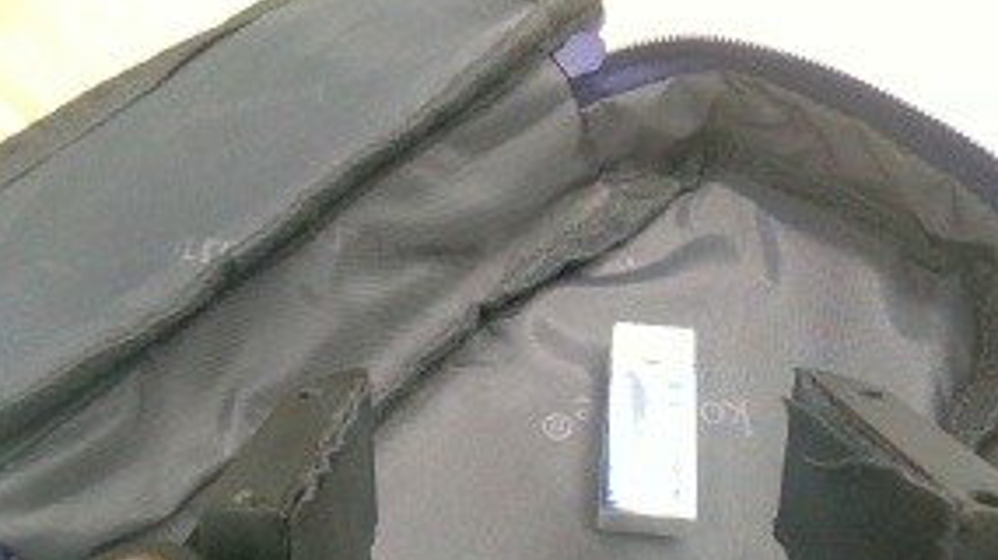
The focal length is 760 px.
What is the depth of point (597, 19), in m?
0.181
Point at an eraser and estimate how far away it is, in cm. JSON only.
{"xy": [646, 505], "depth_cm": 14.1}
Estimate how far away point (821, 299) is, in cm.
17.0
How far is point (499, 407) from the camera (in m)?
0.163
